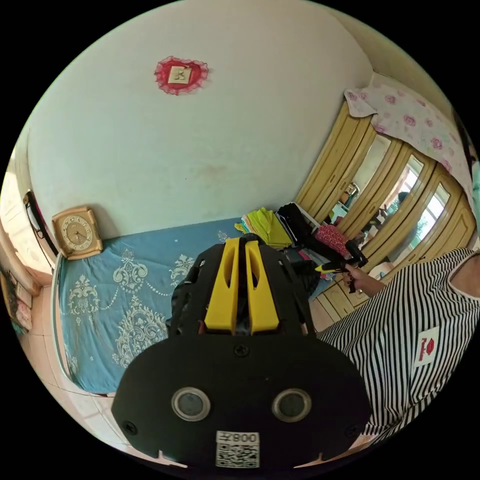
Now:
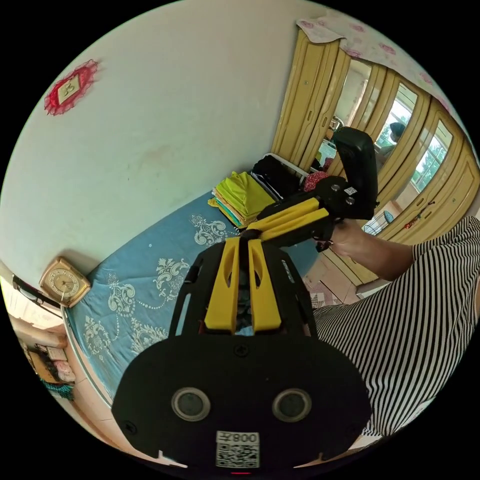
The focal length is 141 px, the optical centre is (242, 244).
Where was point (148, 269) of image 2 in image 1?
[167, 259]
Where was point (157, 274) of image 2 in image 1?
[175, 266]
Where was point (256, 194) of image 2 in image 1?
[278, 229]
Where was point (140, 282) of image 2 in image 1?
[156, 267]
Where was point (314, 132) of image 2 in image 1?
[333, 193]
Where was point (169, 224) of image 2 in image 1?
[197, 231]
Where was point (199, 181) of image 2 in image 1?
[233, 206]
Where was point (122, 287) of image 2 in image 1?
[135, 264]
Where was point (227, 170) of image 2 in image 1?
[258, 205]
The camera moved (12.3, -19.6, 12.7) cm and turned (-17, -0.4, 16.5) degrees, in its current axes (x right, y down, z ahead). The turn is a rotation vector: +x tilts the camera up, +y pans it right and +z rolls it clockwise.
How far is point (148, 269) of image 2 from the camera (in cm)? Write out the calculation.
In image 1: (167, 259)
Lens distortion: too large to triangulate
Depth by eye ≈ 84.7 cm
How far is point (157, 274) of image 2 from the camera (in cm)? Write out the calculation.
In image 1: (175, 266)
Lens distortion: too large to triangulate
Depth by eye ≈ 84.2 cm
